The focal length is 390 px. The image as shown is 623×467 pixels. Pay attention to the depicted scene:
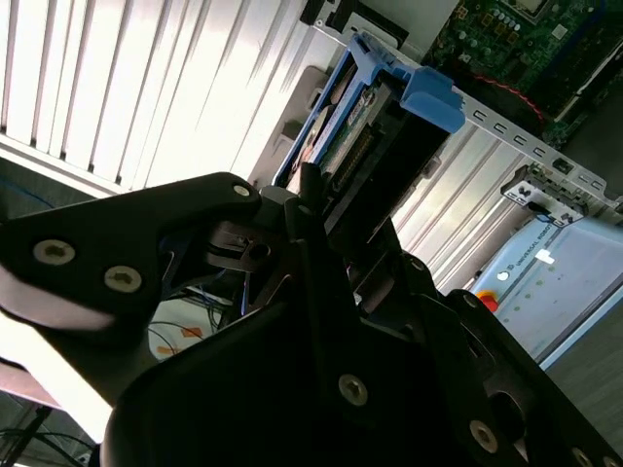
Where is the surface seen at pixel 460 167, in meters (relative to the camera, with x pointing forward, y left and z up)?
(0.524, -0.205, 0.087)

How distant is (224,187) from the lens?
0.352ft

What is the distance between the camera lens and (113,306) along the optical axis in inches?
2.58

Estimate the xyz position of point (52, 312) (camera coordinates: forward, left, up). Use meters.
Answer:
(0.066, 0.044, -0.014)

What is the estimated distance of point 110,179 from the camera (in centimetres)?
55.5

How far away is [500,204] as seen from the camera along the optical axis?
1.807ft

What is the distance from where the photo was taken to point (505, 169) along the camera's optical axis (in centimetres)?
52.4

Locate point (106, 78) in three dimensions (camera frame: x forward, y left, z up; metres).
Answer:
(0.480, 0.257, 0.193)

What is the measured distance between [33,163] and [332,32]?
48.7 cm

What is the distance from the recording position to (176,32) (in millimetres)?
451

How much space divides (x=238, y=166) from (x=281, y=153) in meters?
0.069

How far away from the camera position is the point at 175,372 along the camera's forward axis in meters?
0.063

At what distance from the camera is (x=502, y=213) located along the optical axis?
1.831 ft

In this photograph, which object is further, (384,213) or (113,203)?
(384,213)

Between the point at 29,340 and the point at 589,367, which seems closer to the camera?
the point at 29,340

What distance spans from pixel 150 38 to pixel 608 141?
0.538 m

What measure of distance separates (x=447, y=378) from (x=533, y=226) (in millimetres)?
520

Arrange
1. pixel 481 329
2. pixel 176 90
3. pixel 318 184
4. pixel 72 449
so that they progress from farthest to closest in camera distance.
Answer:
pixel 72 449
pixel 176 90
pixel 318 184
pixel 481 329

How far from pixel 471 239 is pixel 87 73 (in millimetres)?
575

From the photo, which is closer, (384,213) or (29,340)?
(29,340)

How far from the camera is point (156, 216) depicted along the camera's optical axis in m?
0.088

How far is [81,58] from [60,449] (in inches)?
40.65

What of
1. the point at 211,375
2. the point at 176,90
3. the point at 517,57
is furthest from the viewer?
the point at 176,90
